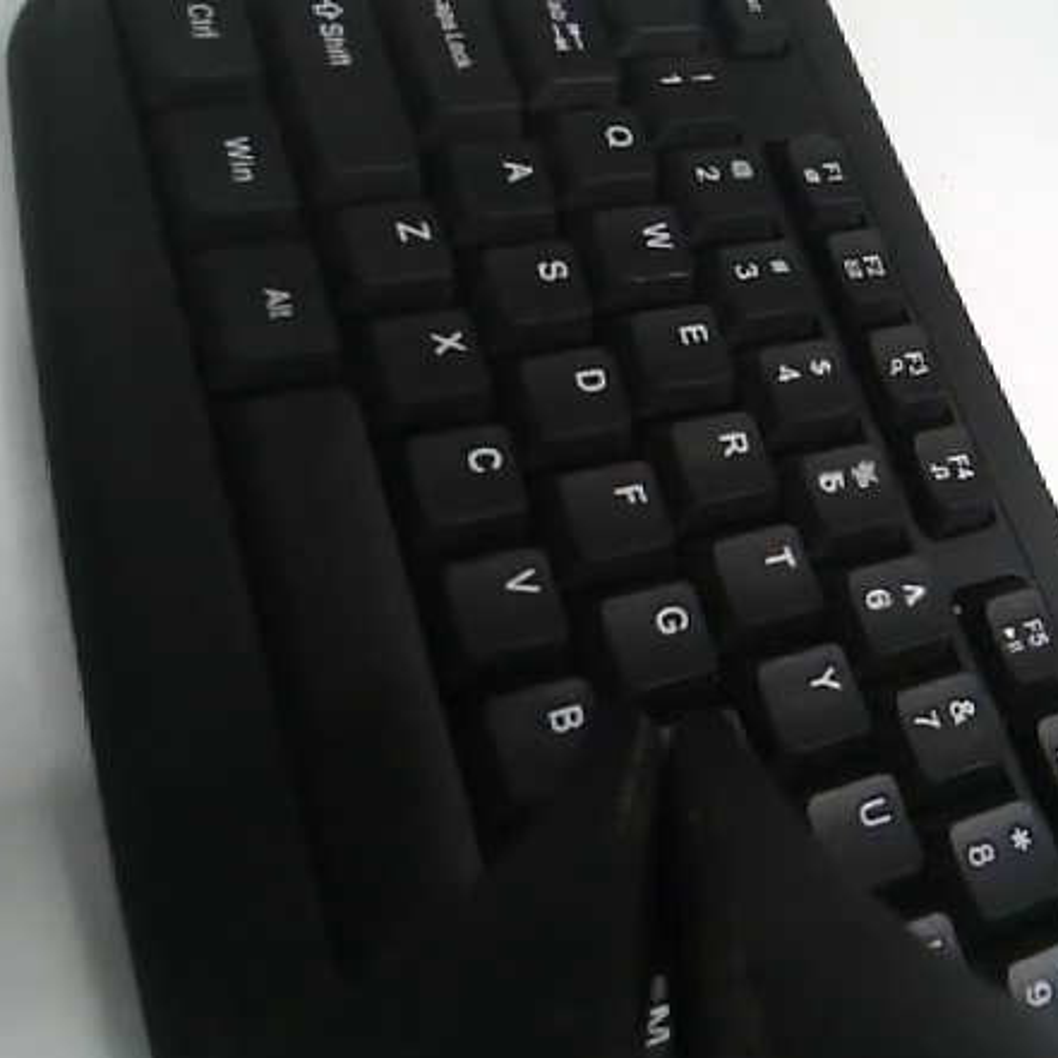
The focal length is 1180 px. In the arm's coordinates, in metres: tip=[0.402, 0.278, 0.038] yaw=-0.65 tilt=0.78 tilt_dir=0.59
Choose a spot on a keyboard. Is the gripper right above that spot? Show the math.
Keyboard: pixel (514, 370)
Where the gripper would land: (578, 886)
Offset right in the image ≈ -0.012 m
Offset up in the image ≈ 0.072 m
Image right, in the arm's axes = (cos(yaw), sin(yaw)) = (cos(-0.65), sin(-0.65)) = (0.796, -0.605)
Image up, in the arm's axes = (-sin(yaw), cos(yaw)) = (0.605, 0.796)
Move = offset right * image right + offset up * image up = -0.012 * (0.796, -0.605) + 0.072 * (0.605, 0.796) = (0.034, 0.065) m
Goal = tip + move = (0.402, 0.278) + (0.034, 0.065) = (0.436, 0.343) m
Length of the move = sqrt(0.034^2 + 0.065^2) = 0.073 m
Lined up (within 0.02 m)? 0.073 >= 0.02, so no
